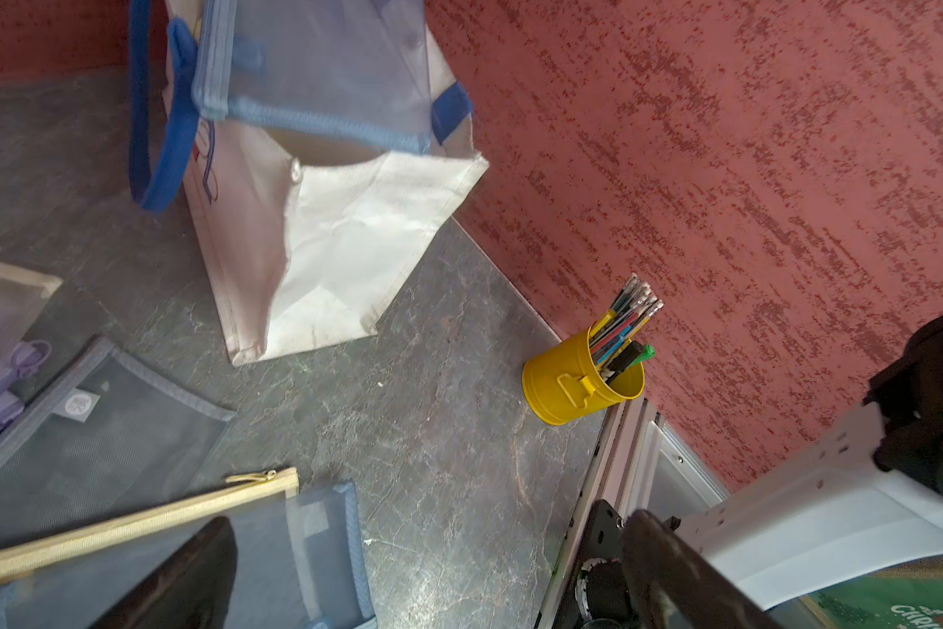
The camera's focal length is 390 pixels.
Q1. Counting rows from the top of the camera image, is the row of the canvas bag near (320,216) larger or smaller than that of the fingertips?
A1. The row number is smaller for the canvas bag near (320,216).

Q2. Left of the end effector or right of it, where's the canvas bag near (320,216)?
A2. left

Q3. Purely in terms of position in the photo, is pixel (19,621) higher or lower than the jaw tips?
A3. Pixel (19,621) is lower in the photo.

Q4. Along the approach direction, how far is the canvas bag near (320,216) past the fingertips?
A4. Something like 17.6 centimeters.

